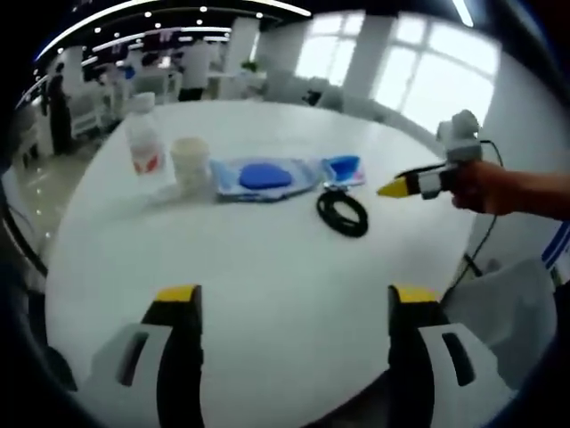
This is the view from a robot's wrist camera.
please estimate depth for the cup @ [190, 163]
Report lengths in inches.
roughly 9.9 in
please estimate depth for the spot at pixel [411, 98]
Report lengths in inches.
roughly 72.9 in
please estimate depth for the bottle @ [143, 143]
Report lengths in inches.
roughly 7.3 in
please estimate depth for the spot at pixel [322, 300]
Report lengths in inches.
roughly 8.4 in
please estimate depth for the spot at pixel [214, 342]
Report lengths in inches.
roughly 5.7 in
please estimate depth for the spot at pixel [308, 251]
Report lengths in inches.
roughly 10.5 in
